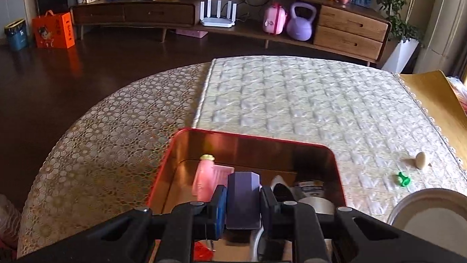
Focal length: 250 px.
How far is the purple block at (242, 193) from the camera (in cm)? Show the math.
Real size ≈ 3.6 cm
Edge pixels: (242, 230), (243, 171)
Size in pixels = sqrt((243 - 242)^2 + (230 - 171)^2) = 59 px
Distance from the camera = focal length * real size / size in pixels = 250 * 3.6 / 59 = 15.3 cm
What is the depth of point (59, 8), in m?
1.566
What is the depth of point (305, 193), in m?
0.270
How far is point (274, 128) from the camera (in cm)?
39.0
